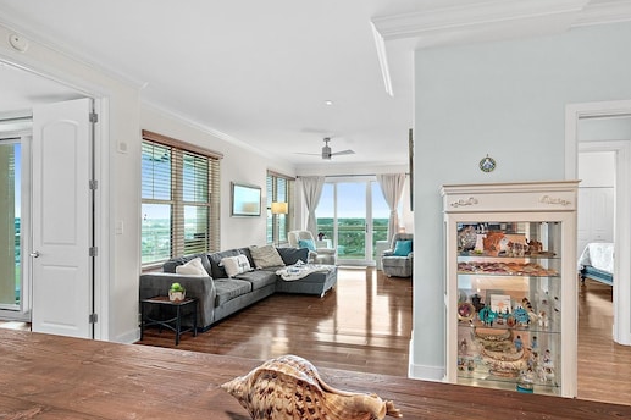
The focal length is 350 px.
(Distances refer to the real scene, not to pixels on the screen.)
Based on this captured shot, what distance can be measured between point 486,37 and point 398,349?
8.81ft

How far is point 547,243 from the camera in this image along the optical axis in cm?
210

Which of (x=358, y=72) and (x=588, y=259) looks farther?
(x=588, y=259)

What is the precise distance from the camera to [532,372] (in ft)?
6.89

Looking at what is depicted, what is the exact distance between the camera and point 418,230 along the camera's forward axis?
2615mm

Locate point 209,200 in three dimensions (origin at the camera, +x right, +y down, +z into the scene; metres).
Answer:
(-1.72, -0.14, 5.84)

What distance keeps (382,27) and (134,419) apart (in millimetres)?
2577

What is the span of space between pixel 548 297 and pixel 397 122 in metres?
3.56

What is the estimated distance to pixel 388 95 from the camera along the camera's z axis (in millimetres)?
4005

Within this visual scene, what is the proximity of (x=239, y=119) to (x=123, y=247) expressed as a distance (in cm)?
243

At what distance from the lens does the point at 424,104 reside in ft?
8.54

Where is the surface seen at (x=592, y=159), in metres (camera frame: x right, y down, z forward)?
(5.34, -0.97, 6.44)

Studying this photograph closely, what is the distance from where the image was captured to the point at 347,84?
12.2ft

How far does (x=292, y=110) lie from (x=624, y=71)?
339 cm

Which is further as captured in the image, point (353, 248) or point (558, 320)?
point (353, 248)

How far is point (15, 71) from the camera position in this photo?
3.42 meters

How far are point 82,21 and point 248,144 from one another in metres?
4.12

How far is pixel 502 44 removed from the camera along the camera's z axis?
2.46 metres

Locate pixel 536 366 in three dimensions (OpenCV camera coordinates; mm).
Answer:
(1405, 996, 2099)

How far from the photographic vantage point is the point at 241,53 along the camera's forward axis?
120 inches

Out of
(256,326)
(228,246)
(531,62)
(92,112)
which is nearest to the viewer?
(531,62)

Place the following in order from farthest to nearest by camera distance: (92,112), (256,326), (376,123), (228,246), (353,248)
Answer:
(353,248) > (228,246) > (376,123) > (256,326) > (92,112)

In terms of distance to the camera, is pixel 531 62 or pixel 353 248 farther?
pixel 353 248
